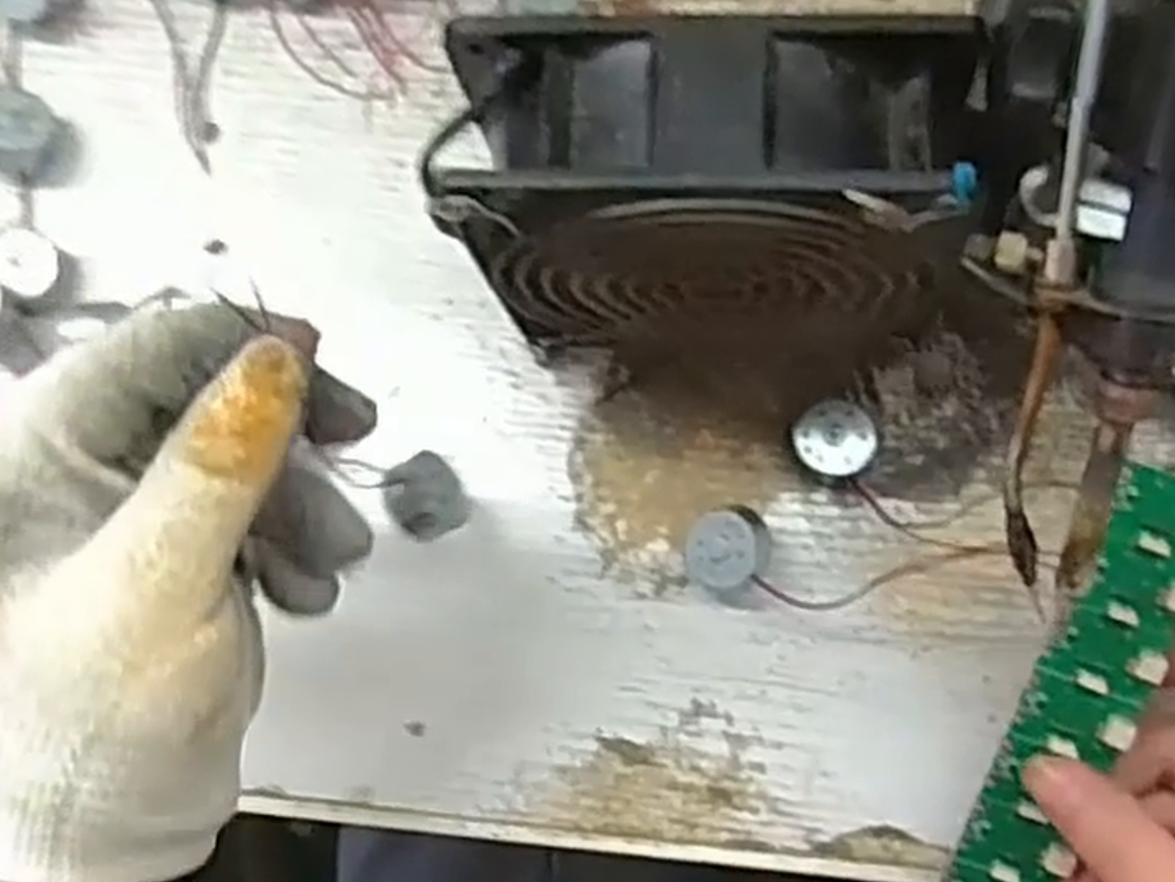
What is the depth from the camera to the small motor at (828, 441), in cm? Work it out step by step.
Edge pixels: (789, 440), (880, 440)
Real span across the view ≈ 2.7 cm
Span in the image = 880 − 789 = 91 px
Focal length ≈ 1190 px
Depth = focal length × real span / span in the image = 1190 × 2.7 / 91 = 35.3 cm
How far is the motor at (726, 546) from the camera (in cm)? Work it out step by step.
Edge pixels: (728, 507), (728, 598)
Real span across the view ≈ 2.7 cm
Span in the image = 598 − 507 = 91 px
Depth = focal length × real span / span in the image = 1190 × 2.7 / 91 = 35.3 cm
